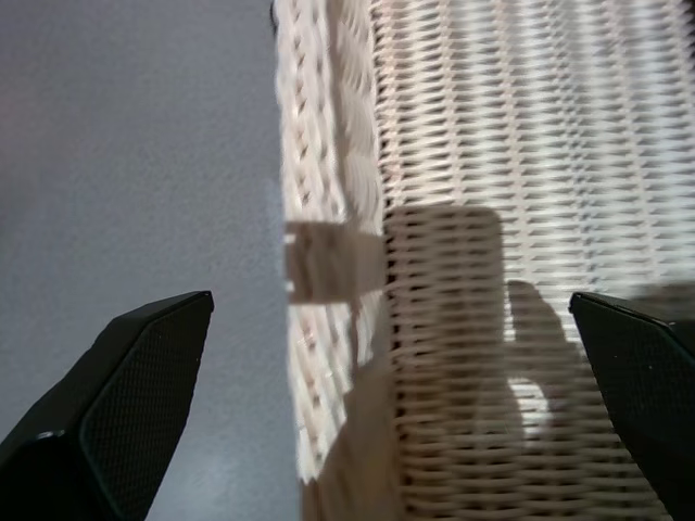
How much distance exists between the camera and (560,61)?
0.180 metres

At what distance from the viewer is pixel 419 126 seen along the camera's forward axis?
175 mm

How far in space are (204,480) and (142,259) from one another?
11.96 inches

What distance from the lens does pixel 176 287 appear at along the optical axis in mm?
573

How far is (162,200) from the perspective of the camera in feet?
1.942

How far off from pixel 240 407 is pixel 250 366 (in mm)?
54

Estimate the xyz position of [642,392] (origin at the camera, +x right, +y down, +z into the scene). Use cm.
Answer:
(6.1, 2.6, 8.6)

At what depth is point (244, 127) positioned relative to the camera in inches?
22.81

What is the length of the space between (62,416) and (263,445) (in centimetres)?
51.4

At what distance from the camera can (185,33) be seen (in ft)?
2.025

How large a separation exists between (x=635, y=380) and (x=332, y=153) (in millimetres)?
93

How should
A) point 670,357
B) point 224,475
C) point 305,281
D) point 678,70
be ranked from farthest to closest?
point 224,475 → point 678,70 → point 305,281 → point 670,357

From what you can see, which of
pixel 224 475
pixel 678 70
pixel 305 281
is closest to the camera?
pixel 305 281

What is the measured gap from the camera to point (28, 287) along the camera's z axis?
0.620m

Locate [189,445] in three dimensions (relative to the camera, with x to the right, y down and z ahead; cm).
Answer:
(-20.1, 23.5, 54.7)

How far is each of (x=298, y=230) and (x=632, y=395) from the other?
0.090 metres

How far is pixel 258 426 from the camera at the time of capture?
1.745 ft

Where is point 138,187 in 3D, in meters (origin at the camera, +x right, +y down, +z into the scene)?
(-0.293, -0.110, 0.602)

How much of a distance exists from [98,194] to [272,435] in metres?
0.423

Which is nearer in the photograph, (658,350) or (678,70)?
(658,350)

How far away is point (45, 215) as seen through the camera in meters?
0.630

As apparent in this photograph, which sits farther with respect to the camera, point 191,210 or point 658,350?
point 191,210

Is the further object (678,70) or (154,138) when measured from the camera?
(154,138)
